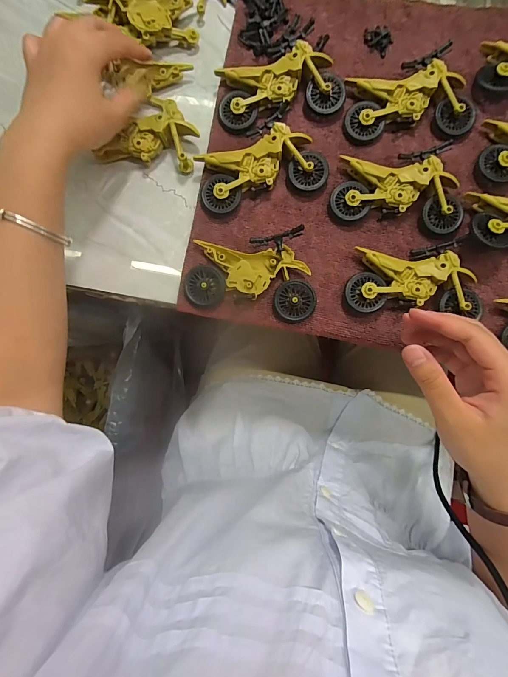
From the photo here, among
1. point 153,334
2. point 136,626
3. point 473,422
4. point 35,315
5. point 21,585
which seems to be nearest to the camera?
point 21,585

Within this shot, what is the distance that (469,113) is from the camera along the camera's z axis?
306 mm

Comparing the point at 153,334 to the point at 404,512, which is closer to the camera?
the point at 404,512

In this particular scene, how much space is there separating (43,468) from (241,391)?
27.4 centimetres

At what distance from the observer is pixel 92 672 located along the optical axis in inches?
5.31

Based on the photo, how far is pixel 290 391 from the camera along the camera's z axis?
44.3cm

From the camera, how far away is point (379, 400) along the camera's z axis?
1.479 ft

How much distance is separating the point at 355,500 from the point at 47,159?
40.5cm

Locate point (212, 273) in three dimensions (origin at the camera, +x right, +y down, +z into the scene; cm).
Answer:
(-3.8, -5.9, 30.5)

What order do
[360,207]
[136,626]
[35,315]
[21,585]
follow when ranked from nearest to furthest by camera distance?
[21,585], [136,626], [35,315], [360,207]

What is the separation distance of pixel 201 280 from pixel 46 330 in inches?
5.17

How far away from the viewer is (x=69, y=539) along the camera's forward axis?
17.1 centimetres

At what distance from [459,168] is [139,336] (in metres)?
0.387

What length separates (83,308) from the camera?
1.331ft

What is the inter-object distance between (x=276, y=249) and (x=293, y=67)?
16.6 cm

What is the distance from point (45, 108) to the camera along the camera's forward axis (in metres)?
0.239

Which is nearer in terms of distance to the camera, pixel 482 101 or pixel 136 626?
pixel 136 626

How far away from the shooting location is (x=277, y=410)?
0.430 meters

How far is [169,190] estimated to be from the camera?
0.325 meters

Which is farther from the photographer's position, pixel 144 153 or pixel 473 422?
pixel 144 153

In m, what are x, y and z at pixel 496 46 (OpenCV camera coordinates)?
(0.225, -0.270, 0.307)

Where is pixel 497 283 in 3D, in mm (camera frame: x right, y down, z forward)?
(225, -51, 306)

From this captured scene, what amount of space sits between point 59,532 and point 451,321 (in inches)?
10.43
